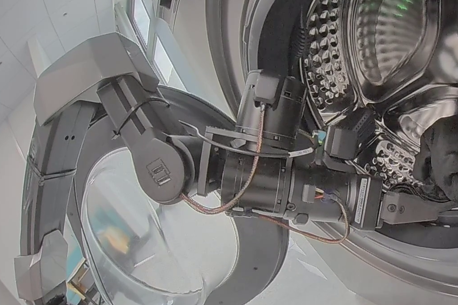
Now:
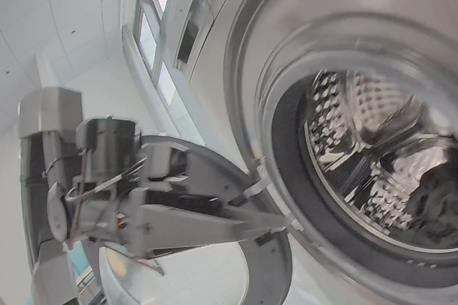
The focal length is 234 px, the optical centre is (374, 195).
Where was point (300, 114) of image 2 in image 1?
[293, 48]
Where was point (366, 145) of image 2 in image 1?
[369, 101]
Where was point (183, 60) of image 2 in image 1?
[167, 5]
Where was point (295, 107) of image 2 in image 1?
[287, 37]
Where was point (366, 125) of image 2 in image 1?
[368, 78]
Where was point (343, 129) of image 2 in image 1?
[344, 83]
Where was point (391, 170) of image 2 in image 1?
[396, 128]
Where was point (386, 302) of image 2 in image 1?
[393, 268]
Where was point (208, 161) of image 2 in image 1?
[190, 109]
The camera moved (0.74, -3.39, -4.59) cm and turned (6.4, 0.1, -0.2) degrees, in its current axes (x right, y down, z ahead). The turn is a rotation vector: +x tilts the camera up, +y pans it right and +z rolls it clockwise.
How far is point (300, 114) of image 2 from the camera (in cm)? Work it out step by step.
In image 1: (293, 48)
Lens distortion: too large to triangulate
Depth: about 29.6 cm
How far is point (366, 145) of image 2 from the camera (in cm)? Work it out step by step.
In image 1: (369, 101)
Lens distortion: too large to triangulate
Depth: about 60.8 cm
